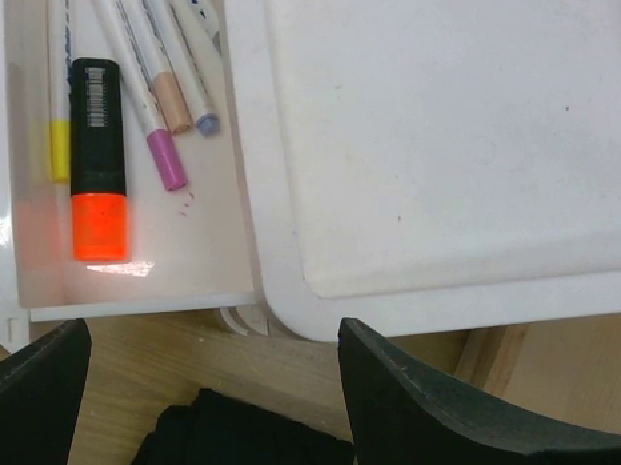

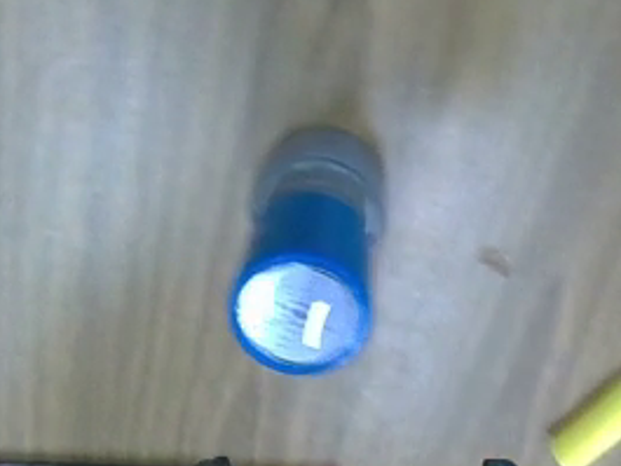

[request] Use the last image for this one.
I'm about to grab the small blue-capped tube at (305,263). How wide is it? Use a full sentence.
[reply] To grasp the small blue-capped tube at (305,263), the gripper must open about 2.4 centimetres.
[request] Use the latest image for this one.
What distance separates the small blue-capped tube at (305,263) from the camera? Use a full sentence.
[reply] The range from the camera to the small blue-capped tube at (305,263) is 16.9 centimetres.
